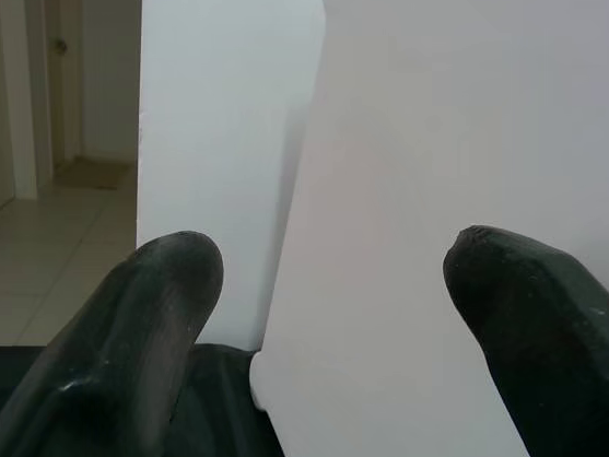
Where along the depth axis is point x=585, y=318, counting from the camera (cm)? 6.4 centimeters or so.
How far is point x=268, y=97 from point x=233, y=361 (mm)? Just about 271 millimeters.
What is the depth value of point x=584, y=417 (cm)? 6.3 centimeters from the camera.
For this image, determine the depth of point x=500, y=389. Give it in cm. Around 8.3 centimeters.
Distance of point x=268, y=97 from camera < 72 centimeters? yep
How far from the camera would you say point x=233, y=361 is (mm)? 467 millimeters or so.
